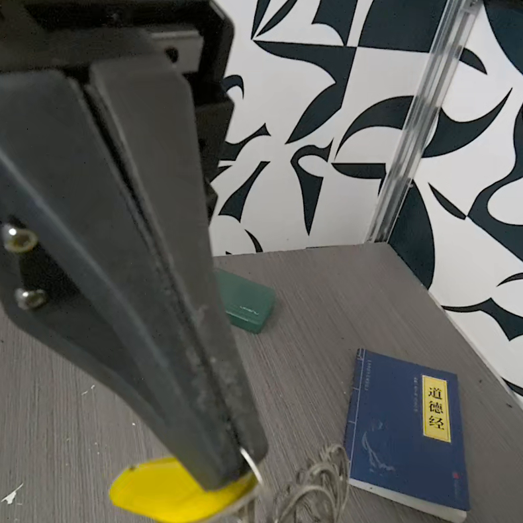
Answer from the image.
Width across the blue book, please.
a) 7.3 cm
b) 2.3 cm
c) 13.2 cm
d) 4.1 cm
c
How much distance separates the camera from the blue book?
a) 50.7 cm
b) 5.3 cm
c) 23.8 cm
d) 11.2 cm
a
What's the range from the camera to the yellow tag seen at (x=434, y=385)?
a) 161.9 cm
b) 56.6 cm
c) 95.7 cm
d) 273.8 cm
b
